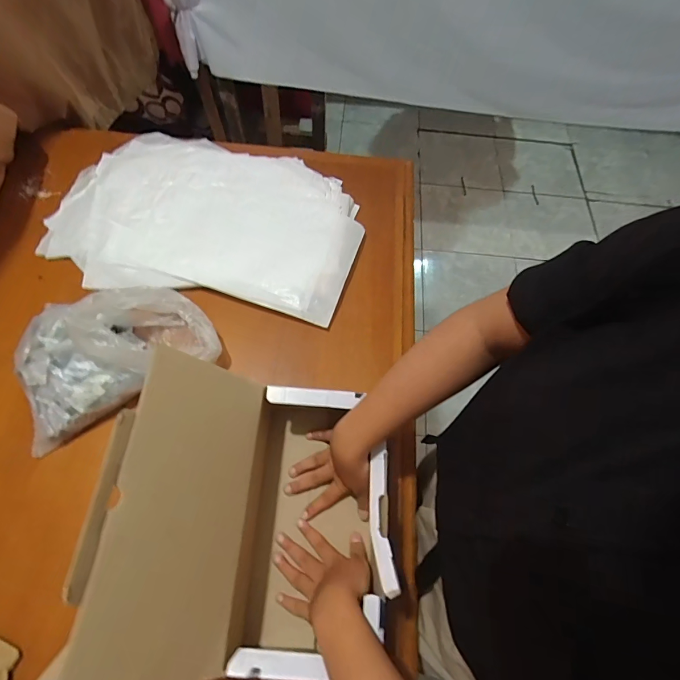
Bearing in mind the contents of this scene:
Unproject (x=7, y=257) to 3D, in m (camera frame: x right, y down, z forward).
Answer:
(-0.565, -0.140, 0.655)

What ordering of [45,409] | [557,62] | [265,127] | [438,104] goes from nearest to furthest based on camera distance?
1. [45,409]
2. [557,62]
3. [438,104]
4. [265,127]

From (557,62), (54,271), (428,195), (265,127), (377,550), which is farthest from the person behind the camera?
(428,195)

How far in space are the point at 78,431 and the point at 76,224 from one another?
0.369 meters

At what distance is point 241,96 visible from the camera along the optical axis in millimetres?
1444

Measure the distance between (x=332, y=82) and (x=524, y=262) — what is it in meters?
1.119

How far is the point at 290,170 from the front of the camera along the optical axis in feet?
2.452

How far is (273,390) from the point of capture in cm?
47.1

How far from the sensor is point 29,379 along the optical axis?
507 millimetres

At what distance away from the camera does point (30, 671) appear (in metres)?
0.421

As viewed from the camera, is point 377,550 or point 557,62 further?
point 557,62

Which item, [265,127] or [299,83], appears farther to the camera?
[265,127]

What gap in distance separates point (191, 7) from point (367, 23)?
39.1 cm

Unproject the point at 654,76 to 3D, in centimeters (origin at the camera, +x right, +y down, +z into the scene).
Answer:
(82.5, -69.2, 101.3)

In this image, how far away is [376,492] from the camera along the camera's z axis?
0.434 m

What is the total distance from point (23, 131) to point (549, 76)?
1.205 m

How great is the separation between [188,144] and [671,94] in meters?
1.276

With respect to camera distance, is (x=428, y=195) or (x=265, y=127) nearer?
(x=265, y=127)

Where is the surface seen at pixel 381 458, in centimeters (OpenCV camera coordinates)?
(4.8, 13.8, 44.9)

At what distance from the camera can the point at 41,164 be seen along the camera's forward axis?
0.751m

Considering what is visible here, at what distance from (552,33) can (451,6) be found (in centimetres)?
27.0

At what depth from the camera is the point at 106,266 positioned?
2.050 feet

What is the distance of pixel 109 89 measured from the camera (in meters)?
0.946
